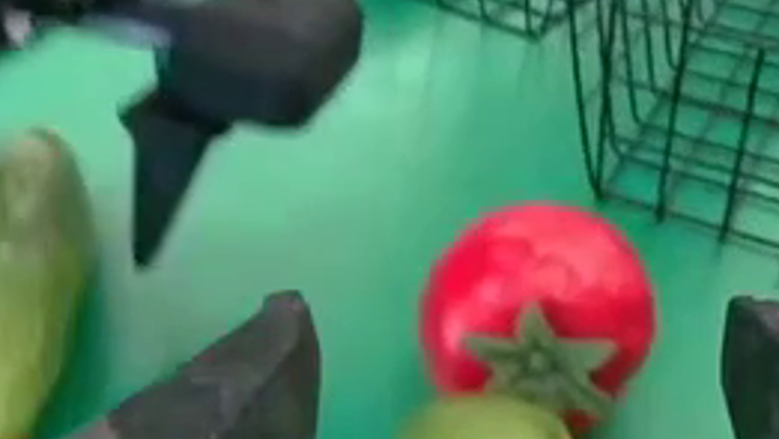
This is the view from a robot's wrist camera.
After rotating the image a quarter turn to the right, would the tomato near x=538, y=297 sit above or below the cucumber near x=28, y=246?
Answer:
below
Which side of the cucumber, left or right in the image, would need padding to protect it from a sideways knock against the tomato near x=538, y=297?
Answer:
right
